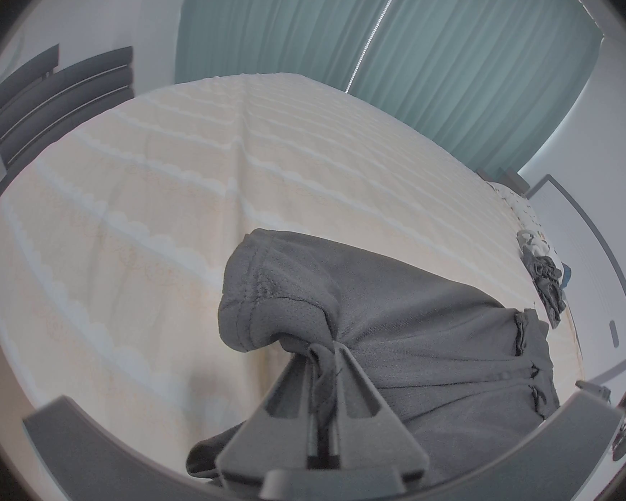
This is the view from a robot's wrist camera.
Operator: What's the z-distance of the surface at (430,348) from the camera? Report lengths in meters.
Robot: Approx. 0.147 meters.
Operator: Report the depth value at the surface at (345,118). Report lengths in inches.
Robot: Approx. 18.1 inches.
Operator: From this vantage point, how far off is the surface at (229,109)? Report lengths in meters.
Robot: Approx. 0.278 meters.
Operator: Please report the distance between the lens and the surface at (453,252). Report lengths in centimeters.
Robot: Approx. 24.6 centimeters.
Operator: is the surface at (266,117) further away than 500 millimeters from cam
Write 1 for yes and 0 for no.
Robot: 0
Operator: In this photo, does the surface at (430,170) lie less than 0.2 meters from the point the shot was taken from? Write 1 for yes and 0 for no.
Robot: 0
